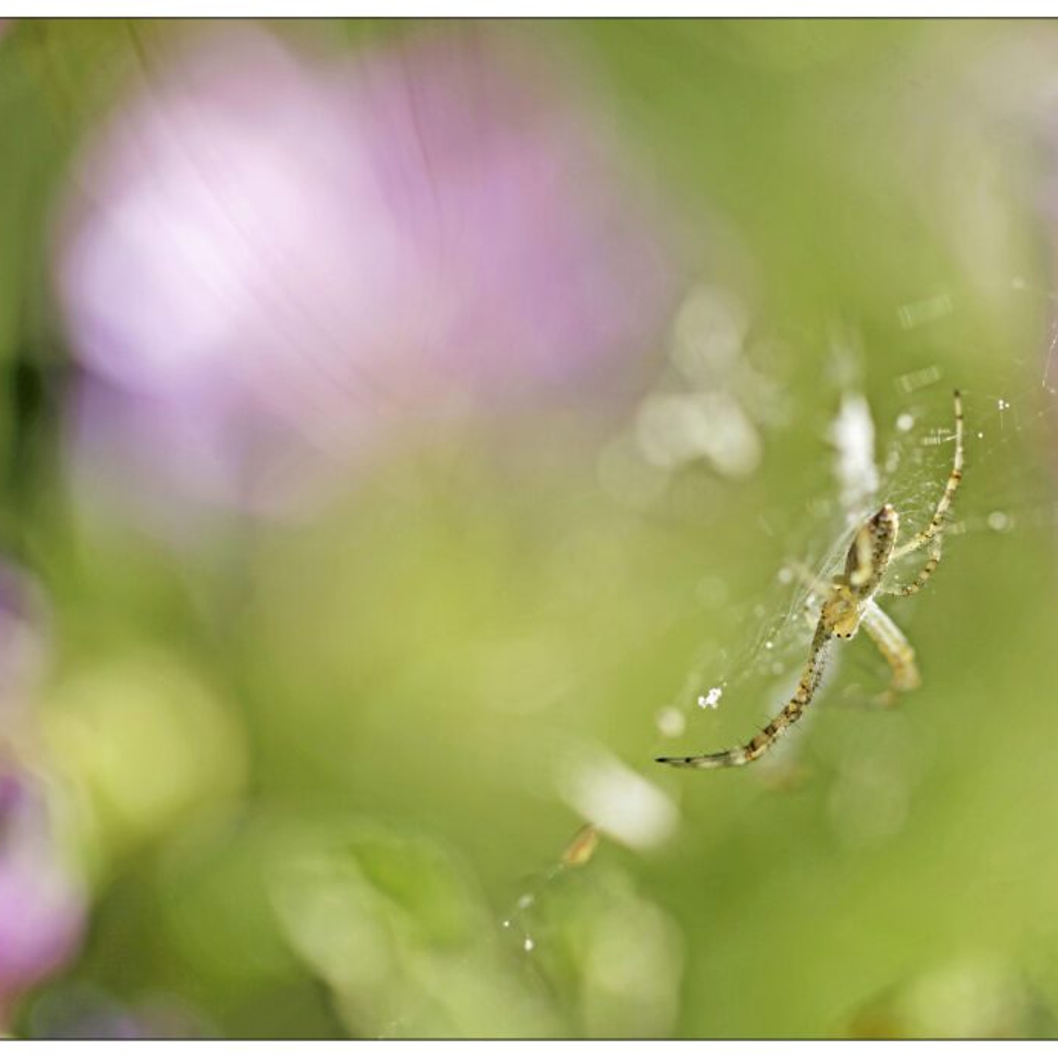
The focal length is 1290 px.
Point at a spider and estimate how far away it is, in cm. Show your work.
Position in the image: (854, 615)
Endpoints: (735, 767), (959, 390)
Span in pixels = sqrt((959 - 735)^2 + (767 - 390)^2) = 439 px
True span ≈ 2.6 cm
Depth = focal length * true span / span in pixels = 1290 * 2.6 / 439 = 7.6 cm
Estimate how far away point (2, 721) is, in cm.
8.1
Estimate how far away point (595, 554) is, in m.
0.090
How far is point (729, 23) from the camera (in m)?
0.082
